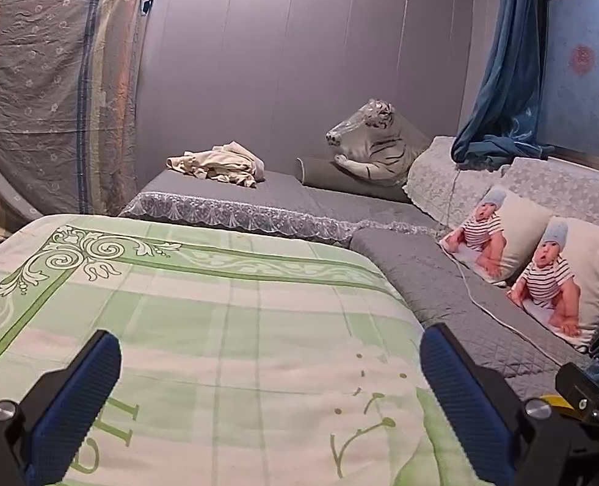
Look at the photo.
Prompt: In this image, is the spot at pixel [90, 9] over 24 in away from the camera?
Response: Yes.

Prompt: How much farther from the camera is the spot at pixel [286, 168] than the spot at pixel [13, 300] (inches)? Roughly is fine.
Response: 81 in.

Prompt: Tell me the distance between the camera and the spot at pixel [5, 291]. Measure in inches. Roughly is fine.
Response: 16 in.

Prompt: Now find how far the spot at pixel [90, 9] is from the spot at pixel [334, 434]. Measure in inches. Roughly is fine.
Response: 84 in.

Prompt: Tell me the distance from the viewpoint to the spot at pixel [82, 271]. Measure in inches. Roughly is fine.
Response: 21 in.

